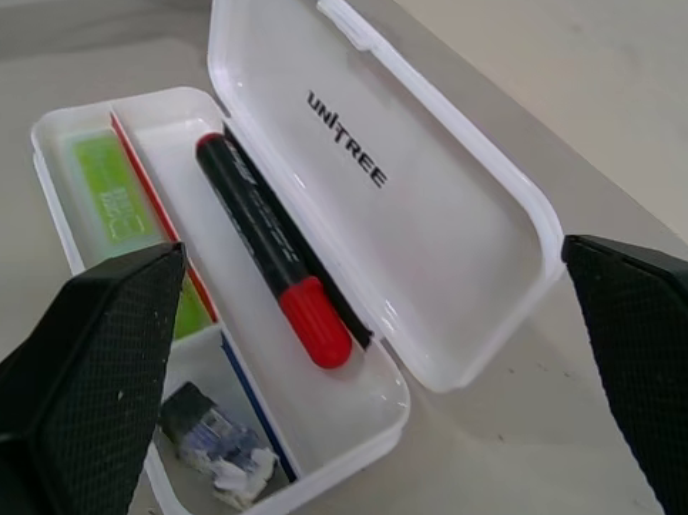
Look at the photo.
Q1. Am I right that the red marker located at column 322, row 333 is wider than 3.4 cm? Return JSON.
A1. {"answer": false}

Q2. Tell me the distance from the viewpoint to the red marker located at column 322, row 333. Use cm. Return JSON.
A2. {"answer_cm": 20.6}

